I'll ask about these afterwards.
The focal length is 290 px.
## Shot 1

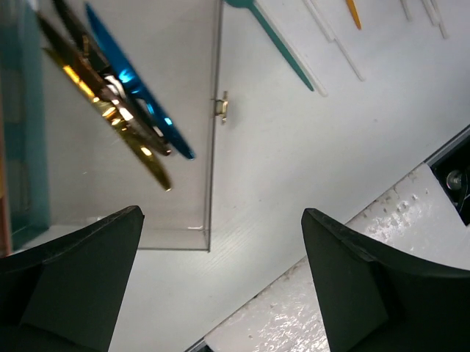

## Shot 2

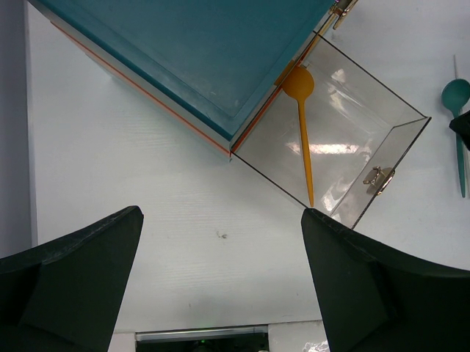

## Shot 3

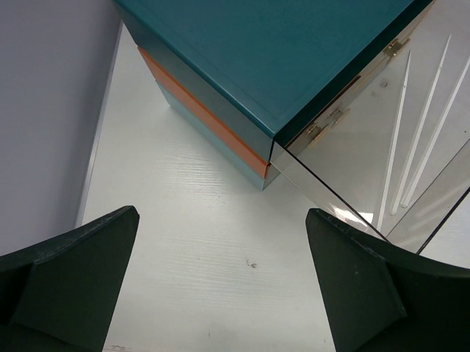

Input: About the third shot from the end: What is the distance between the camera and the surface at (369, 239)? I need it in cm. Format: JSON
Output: {"answer_cm": 10.0}
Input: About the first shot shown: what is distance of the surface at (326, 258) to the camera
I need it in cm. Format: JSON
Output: {"answer_cm": 11.4}
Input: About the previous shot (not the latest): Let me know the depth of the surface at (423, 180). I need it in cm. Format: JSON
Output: {"answer_cm": 44.5}
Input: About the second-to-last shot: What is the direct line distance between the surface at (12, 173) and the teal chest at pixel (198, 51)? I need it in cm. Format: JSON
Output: {"answer_cm": 38.6}
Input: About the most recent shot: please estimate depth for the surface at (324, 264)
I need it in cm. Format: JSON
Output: {"answer_cm": 12.3}
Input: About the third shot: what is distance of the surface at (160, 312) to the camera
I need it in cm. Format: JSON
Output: {"answer_cm": 42.5}
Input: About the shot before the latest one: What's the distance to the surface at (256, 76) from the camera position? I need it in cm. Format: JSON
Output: {"answer_cm": 20.8}
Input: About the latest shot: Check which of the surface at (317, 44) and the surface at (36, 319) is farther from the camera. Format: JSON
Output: {"answer": "surface at (317, 44)"}
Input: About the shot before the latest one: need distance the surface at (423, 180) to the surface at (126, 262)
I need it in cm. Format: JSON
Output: {"answer_cm": 47.0}
